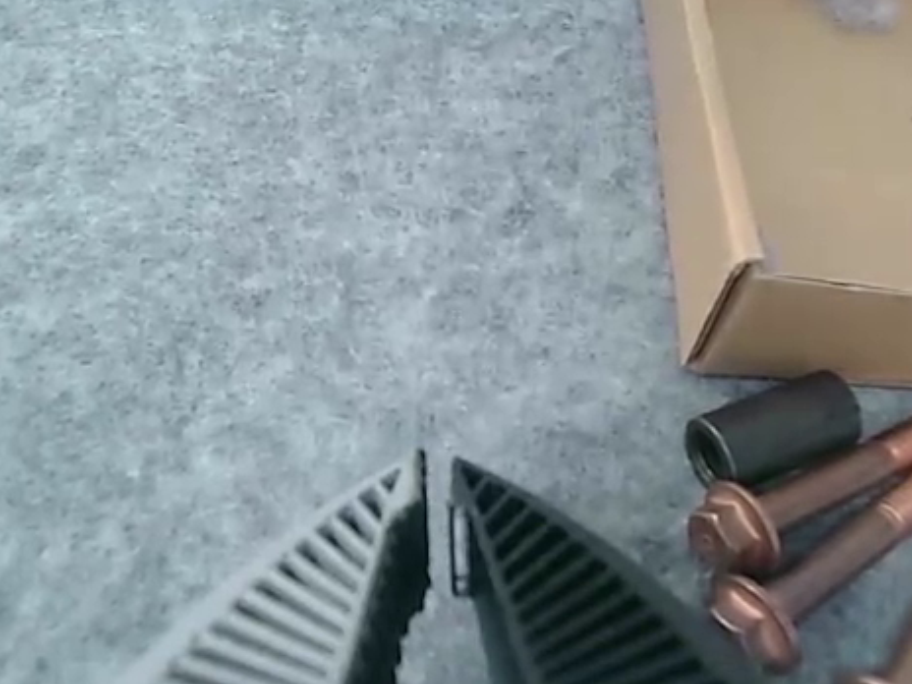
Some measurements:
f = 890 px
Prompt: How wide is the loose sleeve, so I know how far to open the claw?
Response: roughly 0.016 metres

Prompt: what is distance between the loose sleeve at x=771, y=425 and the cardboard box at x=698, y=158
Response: roughly 0.057 metres

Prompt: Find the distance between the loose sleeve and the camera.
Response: roughly 0.166 metres

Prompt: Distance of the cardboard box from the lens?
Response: roughly 0.183 metres

